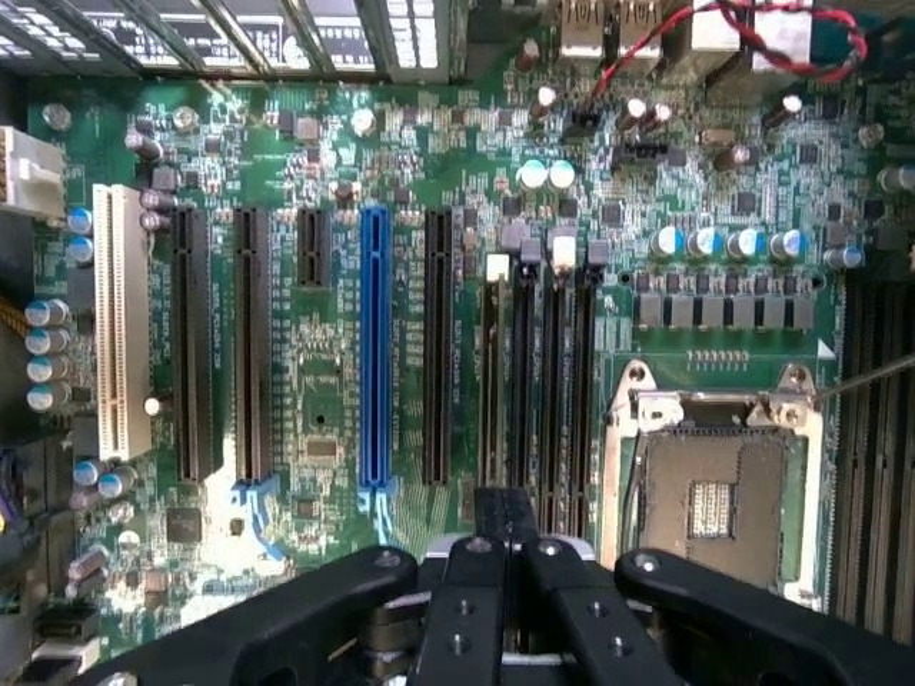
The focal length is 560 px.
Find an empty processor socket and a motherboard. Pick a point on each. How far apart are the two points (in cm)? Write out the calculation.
Empty processor socket: at (706, 500), depth ≈ 19.6 cm
Motherboard: at (329, 413), depth ≈ 19.4 cm
Offset across the image ≈ 13.5 cm
Depth offset = 19.6 − 19.4 = 0.2 cm
Total distance = √(offset across the image² + depth offset²) = √(13.5² + 0.2²) = 13.5 cm
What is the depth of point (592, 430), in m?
0.195
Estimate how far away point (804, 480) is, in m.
0.197
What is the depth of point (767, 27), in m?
0.159
